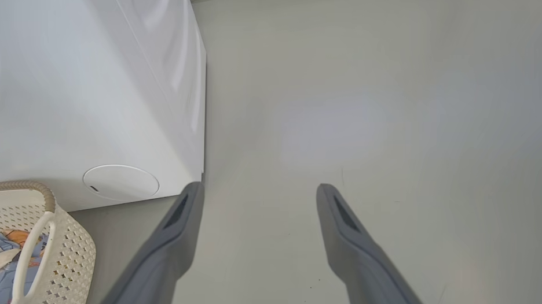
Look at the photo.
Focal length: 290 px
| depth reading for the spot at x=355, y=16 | 0.743 metres. |
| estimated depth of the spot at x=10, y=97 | 0.256 metres. |
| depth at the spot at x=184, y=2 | 0.523 metres. |
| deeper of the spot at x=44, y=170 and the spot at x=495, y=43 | The spot at x=495, y=43. |
